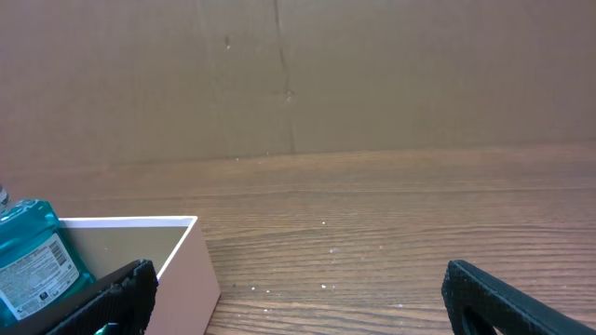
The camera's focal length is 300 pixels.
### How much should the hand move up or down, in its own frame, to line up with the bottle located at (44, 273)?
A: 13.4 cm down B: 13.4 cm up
A: 13.4 cm down

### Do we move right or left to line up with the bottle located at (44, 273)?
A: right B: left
B: left

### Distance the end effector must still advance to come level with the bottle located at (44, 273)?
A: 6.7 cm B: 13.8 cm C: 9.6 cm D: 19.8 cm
B: 13.8 cm

